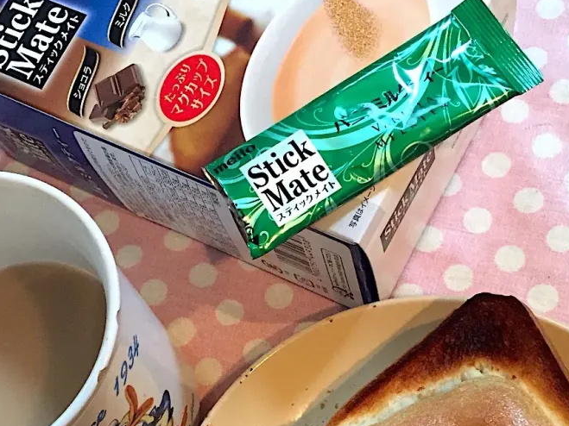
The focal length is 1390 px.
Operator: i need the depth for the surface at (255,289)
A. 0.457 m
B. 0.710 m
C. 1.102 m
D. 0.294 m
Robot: A
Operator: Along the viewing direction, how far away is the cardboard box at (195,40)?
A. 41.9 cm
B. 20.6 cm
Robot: A
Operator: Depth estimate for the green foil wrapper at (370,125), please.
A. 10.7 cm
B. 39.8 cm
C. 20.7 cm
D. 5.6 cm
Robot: B
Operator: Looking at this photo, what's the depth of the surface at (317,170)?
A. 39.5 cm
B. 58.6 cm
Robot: A
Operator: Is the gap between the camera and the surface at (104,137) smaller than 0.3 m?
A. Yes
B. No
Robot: B
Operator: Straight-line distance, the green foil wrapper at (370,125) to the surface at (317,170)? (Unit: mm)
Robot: 20 mm
